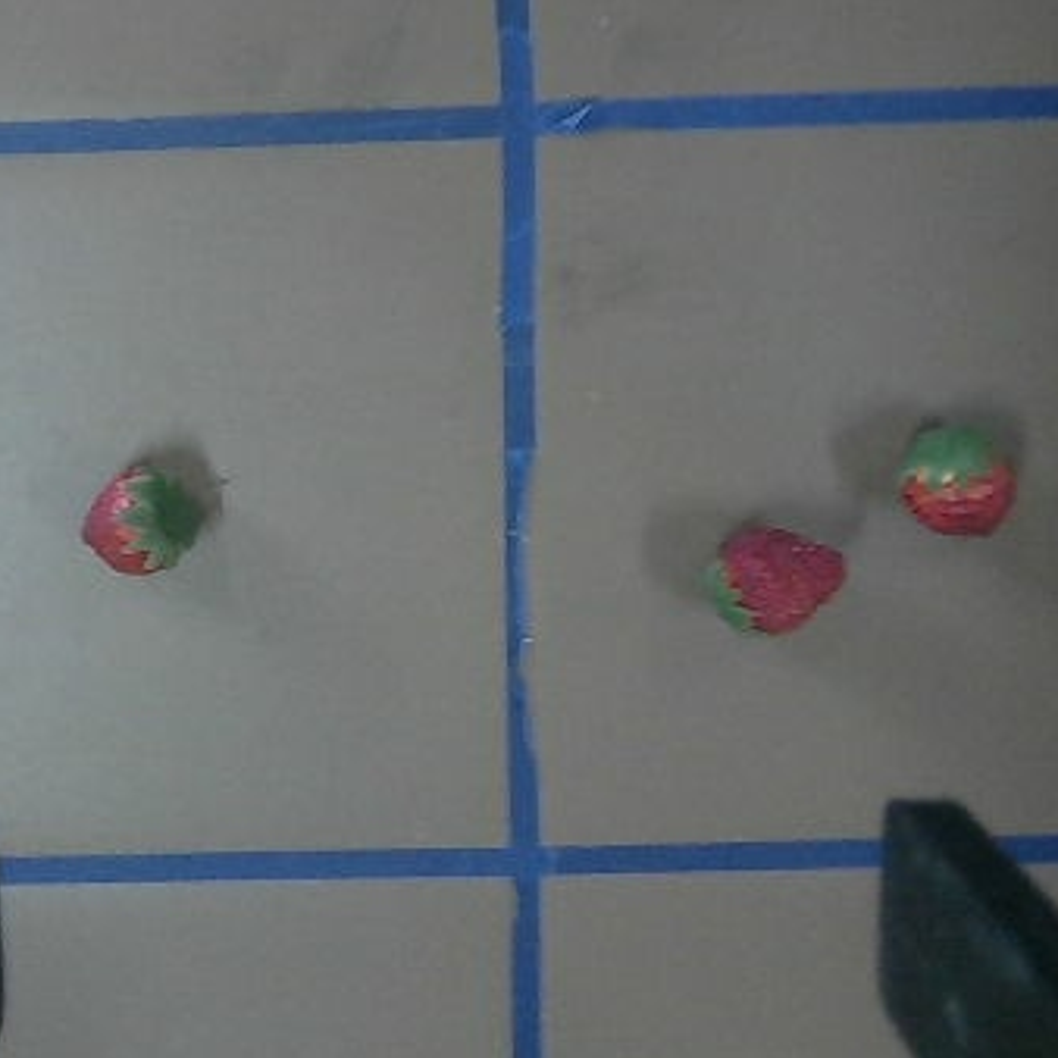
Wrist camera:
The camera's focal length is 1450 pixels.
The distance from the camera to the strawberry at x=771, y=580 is 16.7 inches.
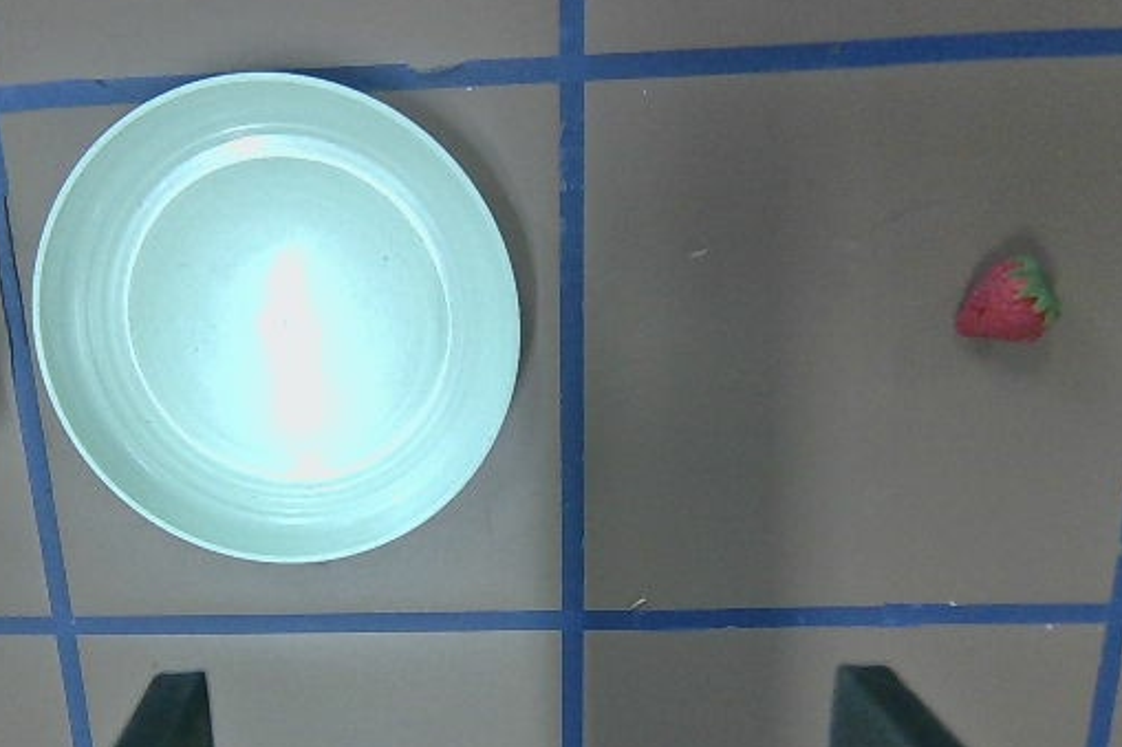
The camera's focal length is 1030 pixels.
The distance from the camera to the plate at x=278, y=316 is 16.9 inches.
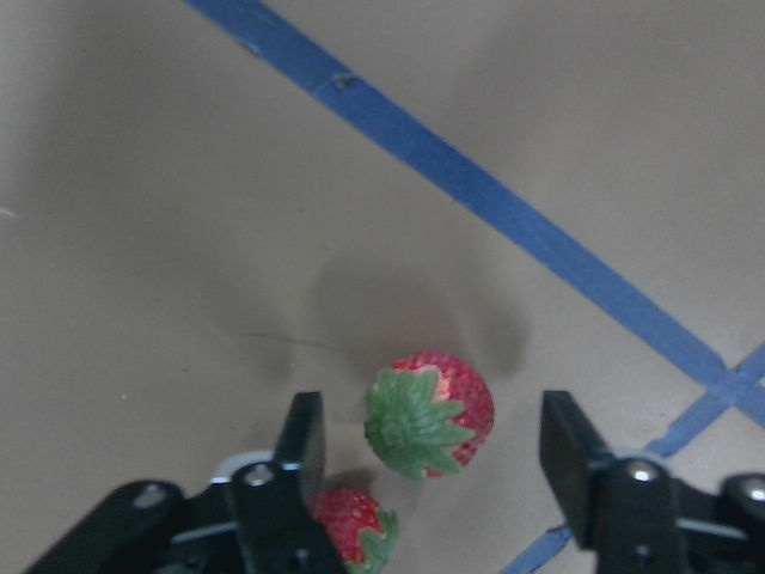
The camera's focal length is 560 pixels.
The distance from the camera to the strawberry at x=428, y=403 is 5.2 inches.
